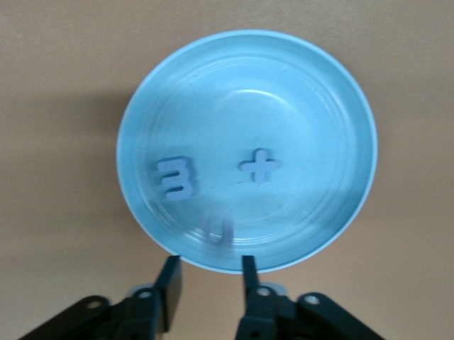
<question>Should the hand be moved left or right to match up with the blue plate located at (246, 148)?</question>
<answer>right</answer>
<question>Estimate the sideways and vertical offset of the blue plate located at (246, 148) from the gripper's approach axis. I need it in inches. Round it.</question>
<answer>right 1 in, up 3 in</answer>
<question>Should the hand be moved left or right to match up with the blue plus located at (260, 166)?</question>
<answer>right</answer>
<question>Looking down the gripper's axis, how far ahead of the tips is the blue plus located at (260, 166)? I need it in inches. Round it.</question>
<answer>3 in</answer>
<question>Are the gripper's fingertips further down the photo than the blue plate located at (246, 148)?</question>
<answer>yes</answer>
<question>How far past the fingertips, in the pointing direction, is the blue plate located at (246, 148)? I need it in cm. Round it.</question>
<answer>7 cm</answer>
